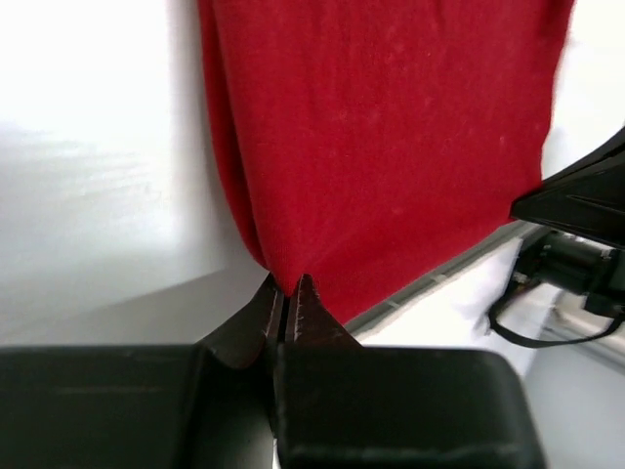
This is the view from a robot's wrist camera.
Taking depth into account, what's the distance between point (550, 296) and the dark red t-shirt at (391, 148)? About 66.2 centimetres
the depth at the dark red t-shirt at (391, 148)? About 19.1 centimetres
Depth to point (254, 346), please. About 7.8 centimetres
